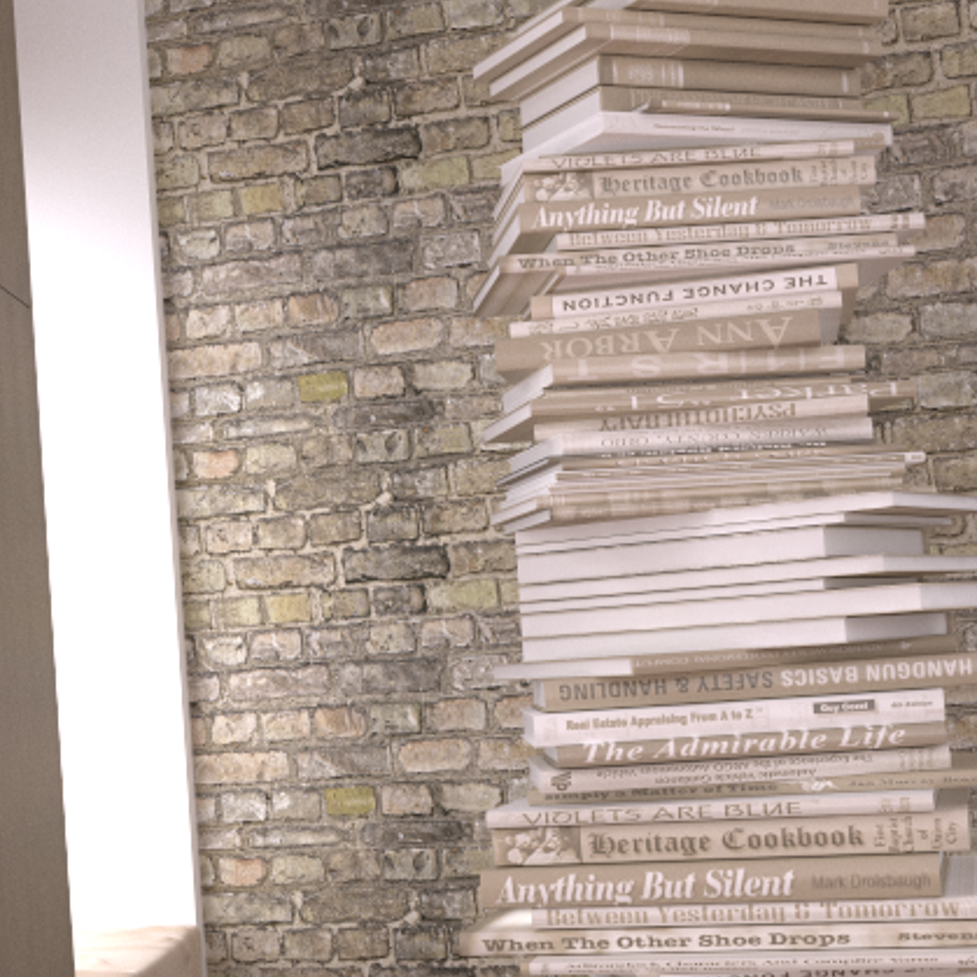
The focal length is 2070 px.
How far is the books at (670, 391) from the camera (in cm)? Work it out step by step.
Edge pixels: (532, 403), (851, 380)
Physical span ≈ 39.6 cm
Span in pixels = √((851 - 532)² + (403 - 380)²) = 320 px
Distance from the camera = focal length · physical span / span in pixels = 2070 · 39.6 / 320 = 256.2 cm
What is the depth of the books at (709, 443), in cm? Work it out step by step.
Edge pixels: (514, 456), (871, 422)
Physical span ≈ 44.9 cm
Span in pixels = √((871 - 514)² + (456 - 422)²) = 359 px
Distance from the camera = focal length · physical span / span in pixels = 2070 · 44.9 / 359 = 258.9 cm
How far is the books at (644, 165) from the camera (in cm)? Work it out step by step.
Edge pixels: (502, 190), (877, 151)
Physical span ≈ 46.9 cm
Span in pixels = √((877 - 502)² + (190 - 151)²) = 377 px
Distance from the camera = focal length · physical span / span in pixels = 2070 · 46.9 / 377 = 257.5 cm
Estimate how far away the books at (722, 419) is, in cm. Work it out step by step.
Edge pixels: (533, 430), (869, 402)
Physical span ≈ 41.9 cm
Span in pixels = √((869 - 533)² + (430 - 402)²) = 337 px
Distance from the camera = focal length · physical span / span in pixels = 2070 · 41.9 / 337 = 257.4 cm
